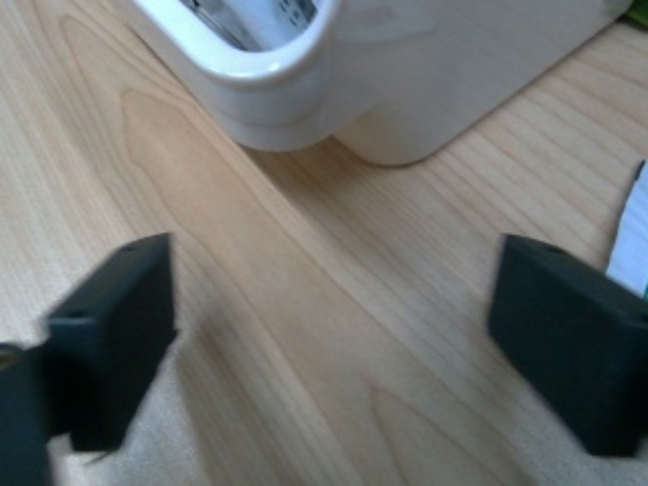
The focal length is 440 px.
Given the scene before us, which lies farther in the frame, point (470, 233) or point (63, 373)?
point (470, 233)

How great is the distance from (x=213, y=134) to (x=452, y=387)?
0.100 meters

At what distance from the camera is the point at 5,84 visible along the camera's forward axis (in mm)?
154

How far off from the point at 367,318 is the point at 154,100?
10.4 cm

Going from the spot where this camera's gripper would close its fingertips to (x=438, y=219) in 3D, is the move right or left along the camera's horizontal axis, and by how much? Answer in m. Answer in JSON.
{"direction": "right", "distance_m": 0.031}

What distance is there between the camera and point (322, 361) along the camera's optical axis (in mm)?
103

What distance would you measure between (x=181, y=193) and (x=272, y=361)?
2.27 inches

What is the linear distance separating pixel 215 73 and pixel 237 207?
0.190 ft

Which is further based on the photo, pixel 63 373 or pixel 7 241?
pixel 7 241

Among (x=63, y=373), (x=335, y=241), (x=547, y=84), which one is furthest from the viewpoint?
(x=547, y=84)

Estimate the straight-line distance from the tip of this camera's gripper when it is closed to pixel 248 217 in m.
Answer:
0.027

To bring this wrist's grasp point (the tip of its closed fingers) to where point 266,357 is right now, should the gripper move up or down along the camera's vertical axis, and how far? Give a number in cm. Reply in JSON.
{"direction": "down", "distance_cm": 2.1}

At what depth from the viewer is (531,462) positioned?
9.2 cm

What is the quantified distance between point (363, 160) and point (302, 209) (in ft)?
0.080

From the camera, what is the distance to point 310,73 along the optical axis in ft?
0.225

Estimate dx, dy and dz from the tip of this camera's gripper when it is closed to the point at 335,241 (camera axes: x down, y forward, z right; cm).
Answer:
(-0.7, 0.6, 0.3)

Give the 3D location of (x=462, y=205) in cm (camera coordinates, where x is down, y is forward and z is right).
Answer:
(-1.0, 12.4, 3.8)

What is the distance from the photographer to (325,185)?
0.420 ft

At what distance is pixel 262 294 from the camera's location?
111 millimetres

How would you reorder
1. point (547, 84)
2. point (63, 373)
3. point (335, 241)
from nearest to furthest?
point (63, 373)
point (335, 241)
point (547, 84)

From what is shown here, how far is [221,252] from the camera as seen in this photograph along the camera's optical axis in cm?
11.8

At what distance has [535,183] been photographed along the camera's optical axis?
127 millimetres

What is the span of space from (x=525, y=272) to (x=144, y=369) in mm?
69

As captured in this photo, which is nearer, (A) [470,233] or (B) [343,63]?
(B) [343,63]

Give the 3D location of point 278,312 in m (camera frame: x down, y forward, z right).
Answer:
(0.017, 0.109, -0.011)

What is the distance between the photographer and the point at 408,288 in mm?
112

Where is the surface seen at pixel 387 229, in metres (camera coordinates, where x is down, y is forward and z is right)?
(-0.004, 0.120, 0.017)
